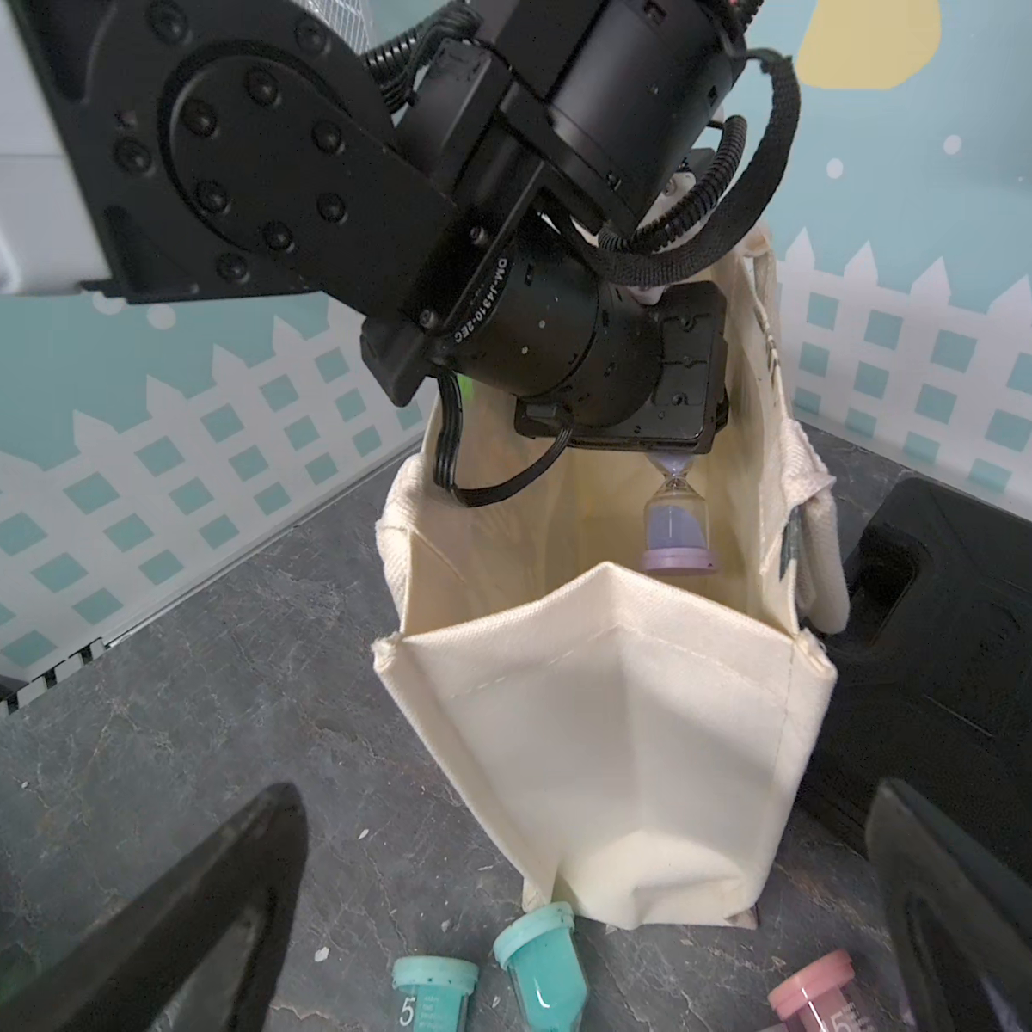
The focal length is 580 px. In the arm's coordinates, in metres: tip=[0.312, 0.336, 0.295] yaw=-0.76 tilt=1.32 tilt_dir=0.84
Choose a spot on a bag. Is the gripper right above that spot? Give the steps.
Bag: at (609, 716)
Going straight down, the gripper lands: below the picture
Error right in the picture ≈ -0.005 m
Error up in the picture ≈ 0.068 m
Picture right, in the arm's axes = (cos(yaw), sin(yaw)) = (cos(-0.76), sin(-0.76)) = (0.725, -0.689)
Picture up, in the arm's axes = (-sin(yaw), cos(yaw)) = (0.689, 0.725)
Move = error right × picture right + error up × picture up = -0.005 × (0.725, -0.689) + 0.068 × (0.689, 0.725) = (0.043, 0.053) m
Goal = tip + move = (0.312, 0.336) + (0.043, 0.053) = (0.355, 0.389) m
Distance to move = √(0.043² + 0.053²) = 0.068 m
Lined up (within 0.02 m)? 0.068 ≥ 0.02, so no
